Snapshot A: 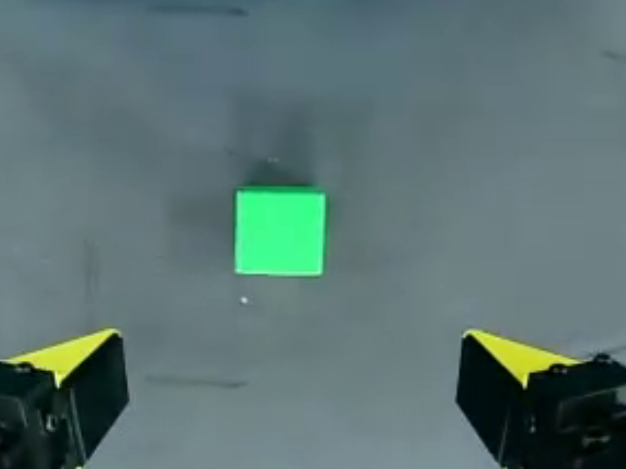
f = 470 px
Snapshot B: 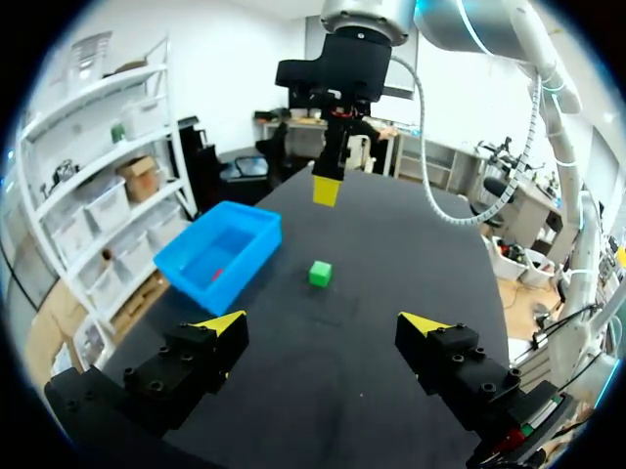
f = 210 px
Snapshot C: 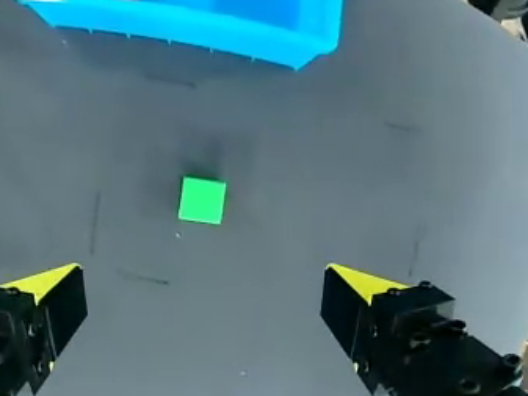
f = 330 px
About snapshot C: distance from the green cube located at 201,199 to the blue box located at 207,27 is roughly 4.6 inches
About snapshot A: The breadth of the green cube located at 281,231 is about 1.2 inches.
